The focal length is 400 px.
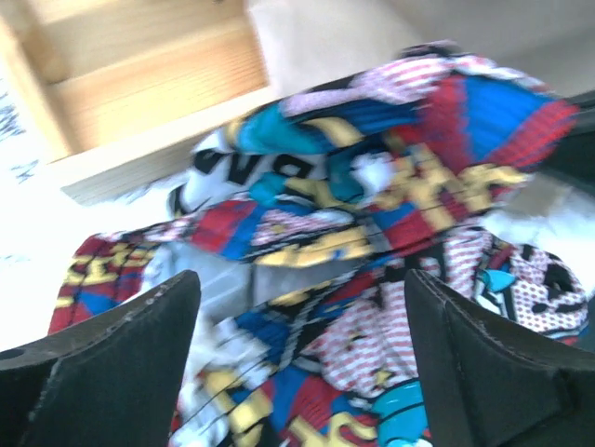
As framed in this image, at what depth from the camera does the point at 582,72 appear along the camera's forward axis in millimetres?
250

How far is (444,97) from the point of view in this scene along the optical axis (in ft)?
0.421

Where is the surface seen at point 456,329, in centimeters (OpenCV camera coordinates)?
(3.7, 2.5, 9.1)

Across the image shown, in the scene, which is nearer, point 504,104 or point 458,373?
point 458,373

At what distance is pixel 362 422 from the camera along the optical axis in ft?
0.747

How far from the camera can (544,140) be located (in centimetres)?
12.0

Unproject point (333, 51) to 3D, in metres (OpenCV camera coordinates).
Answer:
(0.028, -0.131, 0.307)

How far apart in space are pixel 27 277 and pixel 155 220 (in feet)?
0.299

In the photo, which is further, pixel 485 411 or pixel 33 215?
pixel 33 215

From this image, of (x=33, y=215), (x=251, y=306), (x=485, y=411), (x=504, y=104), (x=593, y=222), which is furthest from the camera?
(x=593, y=222)

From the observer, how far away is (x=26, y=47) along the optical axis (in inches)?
10.60

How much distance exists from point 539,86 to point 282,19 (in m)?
0.226

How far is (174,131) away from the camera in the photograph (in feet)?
0.893

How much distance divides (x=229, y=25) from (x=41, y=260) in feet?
0.780

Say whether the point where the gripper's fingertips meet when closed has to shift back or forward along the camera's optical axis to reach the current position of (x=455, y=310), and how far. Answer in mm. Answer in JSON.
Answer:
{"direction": "back", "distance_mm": 52}

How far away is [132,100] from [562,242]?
16.14 inches

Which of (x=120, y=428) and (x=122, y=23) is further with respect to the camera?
(x=122, y=23)

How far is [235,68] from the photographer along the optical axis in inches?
13.55

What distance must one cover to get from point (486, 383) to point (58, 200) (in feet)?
1.017

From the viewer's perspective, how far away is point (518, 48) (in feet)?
0.874

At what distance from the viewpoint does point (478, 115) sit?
0.411 feet

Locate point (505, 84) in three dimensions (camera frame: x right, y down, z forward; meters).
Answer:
(0.065, -0.044, 0.122)

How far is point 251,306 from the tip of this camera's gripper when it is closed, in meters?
0.064

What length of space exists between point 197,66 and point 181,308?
0.266m

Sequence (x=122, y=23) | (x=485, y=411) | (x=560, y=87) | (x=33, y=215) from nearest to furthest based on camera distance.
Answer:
1. (x=485, y=411)
2. (x=560, y=87)
3. (x=33, y=215)
4. (x=122, y=23)

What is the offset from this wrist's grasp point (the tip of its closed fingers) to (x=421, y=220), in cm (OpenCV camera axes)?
(4.5, -2.2, 0.3)

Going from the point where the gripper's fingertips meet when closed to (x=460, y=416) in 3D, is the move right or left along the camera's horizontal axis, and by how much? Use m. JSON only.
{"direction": "right", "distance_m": 0.035}
